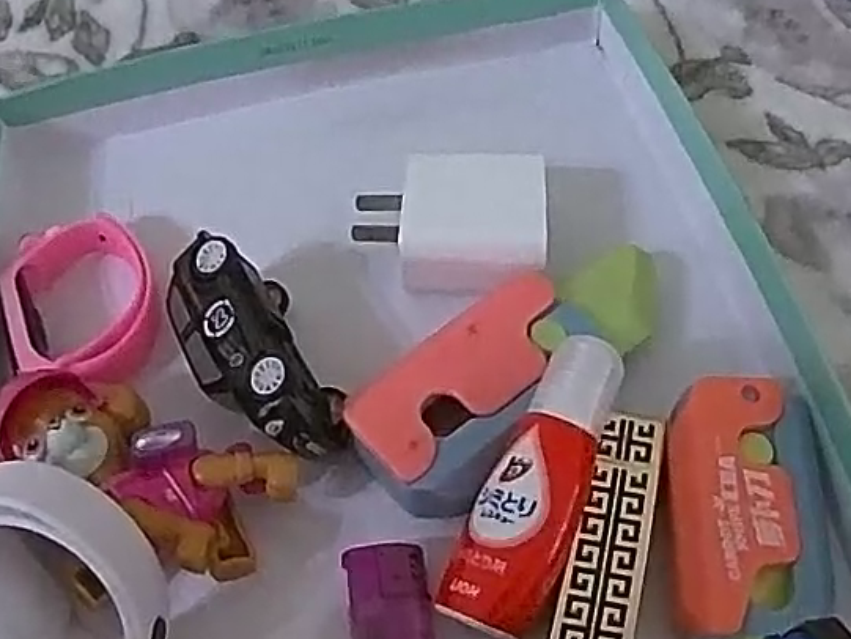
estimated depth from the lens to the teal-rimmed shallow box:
34.7cm.
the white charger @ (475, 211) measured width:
4.2cm.
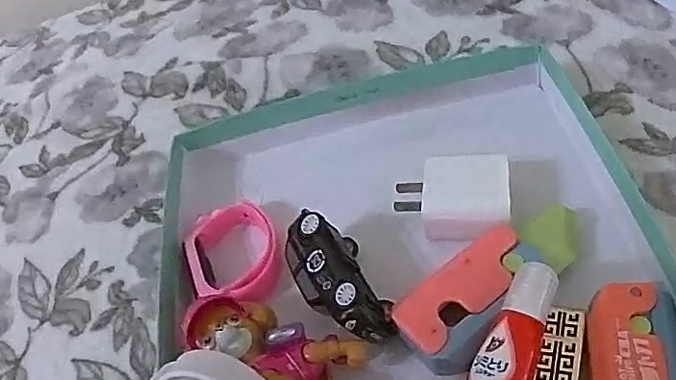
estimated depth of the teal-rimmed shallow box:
35.4cm.
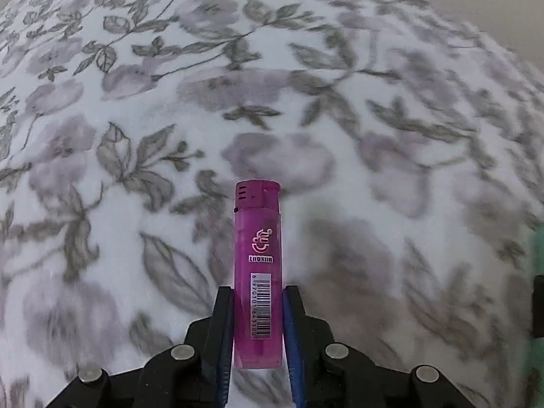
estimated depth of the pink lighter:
13.0cm.
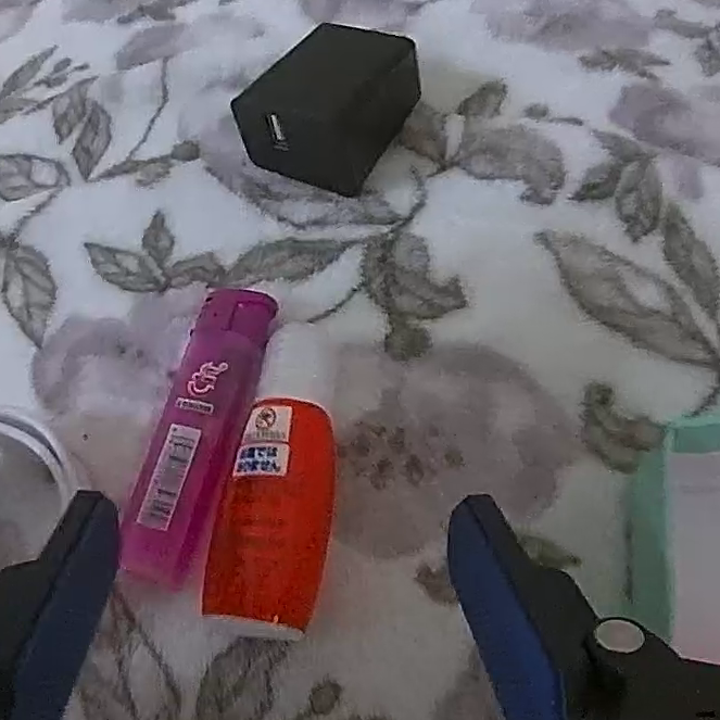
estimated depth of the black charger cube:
19.0cm.
